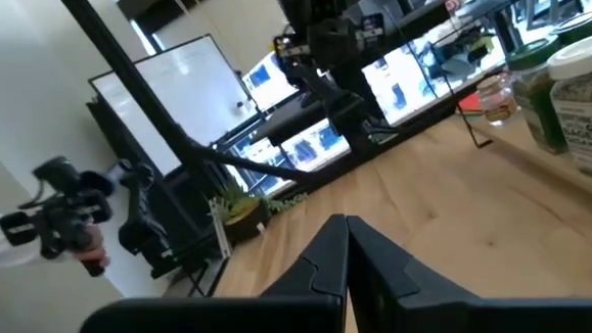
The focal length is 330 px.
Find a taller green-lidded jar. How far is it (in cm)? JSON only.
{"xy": [528, 59], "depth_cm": 30.4}
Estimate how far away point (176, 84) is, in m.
2.731
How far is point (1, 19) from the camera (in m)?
2.142
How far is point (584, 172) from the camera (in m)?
0.287
